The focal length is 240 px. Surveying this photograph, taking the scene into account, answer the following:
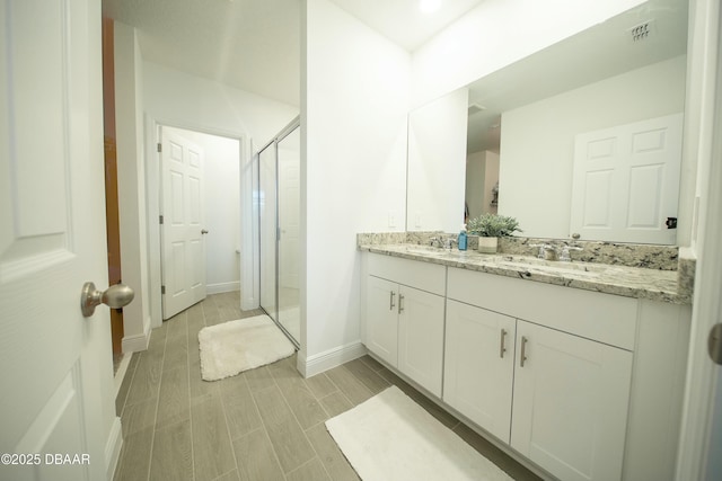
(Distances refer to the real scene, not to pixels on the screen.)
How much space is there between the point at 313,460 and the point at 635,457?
1151 mm

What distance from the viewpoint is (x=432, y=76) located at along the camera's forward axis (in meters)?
1.85

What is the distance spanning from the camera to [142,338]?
6.23 ft

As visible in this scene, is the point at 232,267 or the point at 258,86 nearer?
the point at 258,86

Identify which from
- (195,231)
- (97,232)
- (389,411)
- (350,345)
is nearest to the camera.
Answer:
(97,232)

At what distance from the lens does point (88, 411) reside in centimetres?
47

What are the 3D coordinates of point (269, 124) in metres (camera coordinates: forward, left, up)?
(2.86, 1.11, 1.40)

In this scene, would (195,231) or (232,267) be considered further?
(232,267)

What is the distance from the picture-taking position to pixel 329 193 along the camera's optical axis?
1.64 metres

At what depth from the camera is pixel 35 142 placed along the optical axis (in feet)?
1.10

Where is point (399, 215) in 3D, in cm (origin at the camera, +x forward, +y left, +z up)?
(201, -33, 21)

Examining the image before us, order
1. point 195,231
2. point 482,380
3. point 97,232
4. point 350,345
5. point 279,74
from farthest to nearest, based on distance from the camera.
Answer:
1. point 195,231
2. point 279,74
3. point 350,345
4. point 482,380
5. point 97,232

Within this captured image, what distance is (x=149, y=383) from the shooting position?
59.6 inches

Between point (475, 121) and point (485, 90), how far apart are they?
0.61ft

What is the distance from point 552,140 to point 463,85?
709 millimetres

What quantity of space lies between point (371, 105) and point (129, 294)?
1835 mm

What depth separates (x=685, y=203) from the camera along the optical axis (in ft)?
3.12

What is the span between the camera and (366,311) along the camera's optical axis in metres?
1.78

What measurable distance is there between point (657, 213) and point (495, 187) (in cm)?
72

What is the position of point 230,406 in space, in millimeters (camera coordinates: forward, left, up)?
(1351, 742, -944)

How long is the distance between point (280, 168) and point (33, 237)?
2.13 metres

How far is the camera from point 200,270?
120 inches

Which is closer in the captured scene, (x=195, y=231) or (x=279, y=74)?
(x=279, y=74)
